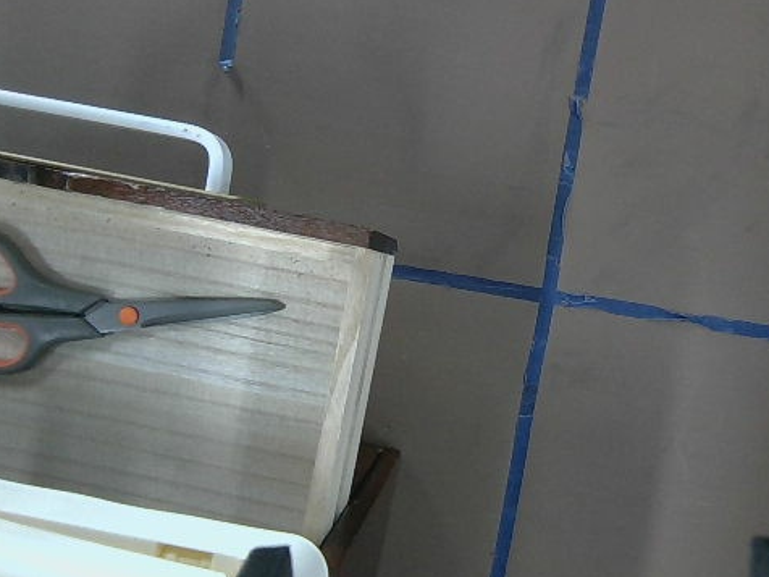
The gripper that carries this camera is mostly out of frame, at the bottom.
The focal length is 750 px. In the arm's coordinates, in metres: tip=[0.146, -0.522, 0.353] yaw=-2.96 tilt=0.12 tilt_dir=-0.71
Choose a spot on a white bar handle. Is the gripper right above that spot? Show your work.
White bar handle: at (218, 175)
Spot straight below the gripper: (518, 370)
Offset right in the picture ≈ -0.145 m
Offset up in the picture ≈ 0.114 m
Picture right, in the arm's axes = (cos(yaw), sin(yaw)) = (cos(-2.96), sin(-2.96)) = (-0.984, -0.181)
Picture up, in the arm's axes = (-sin(yaw), cos(yaw)) = (0.181, -0.984)
Move = offset right × picture right + offset up × picture up = -0.145 × (-0.984, -0.181) + 0.114 × (0.181, -0.984) = (0.163, -0.086) m
Target = tip + move = (0.146, -0.522) + (0.163, -0.086) = (0.309, -0.608) m
Length of the move = √(0.163² + (-0.086)²) = 0.184 m
Lined up (within 0.02 m)? 0.184 ≥ 0.02, so no
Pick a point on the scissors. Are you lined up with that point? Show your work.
Scissors: at (16, 312)
Spot straight below the gripper: (518, 370)
Offset right in the picture ≈ -0.271 m
Offset up in the picture ≈ 0.047 m
Picture right, in the arm's axes = (cos(yaw), sin(yaw)) = (cos(-2.96), sin(-2.96)) = (-0.984, -0.181)
Picture up, in the arm's axes = (-sin(yaw), cos(yaw)) = (0.181, -0.984)
Move = offset right × picture right + offset up × picture up = -0.271 × (-0.984, -0.181) + 0.047 × (0.181, -0.984) = (0.275, 0.003) m
Target = tip + move = (0.146, -0.522) + (0.275, 0.003) = (0.421, -0.519) m
Length of the move = √(0.275² + 0.003²) = 0.275 m
Lined up (within 0.02 m)? 0.275 ≥ 0.02, so no
